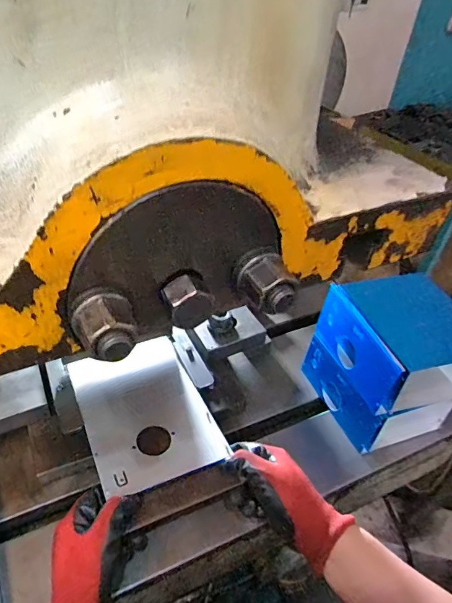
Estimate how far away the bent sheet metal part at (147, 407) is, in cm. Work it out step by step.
Edge pixels: (137, 344), (176, 478)
True size ≈ 17.7 cm
Apparent size = √((176 − 137)² + (478 − 344)²) = 140 px
Focal length ≈ 430 px
Distance = focal length × true size ÷ apparent size = 430 × 17.7 ÷ 140 = 54.4 cm
